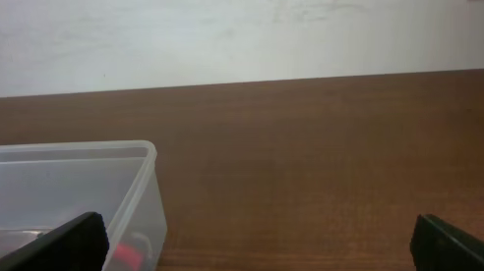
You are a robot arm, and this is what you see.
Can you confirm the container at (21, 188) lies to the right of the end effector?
No

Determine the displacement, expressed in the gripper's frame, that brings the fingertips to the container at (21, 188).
23.3 cm to the left; 12.7 cm down; 17.9 cm forward

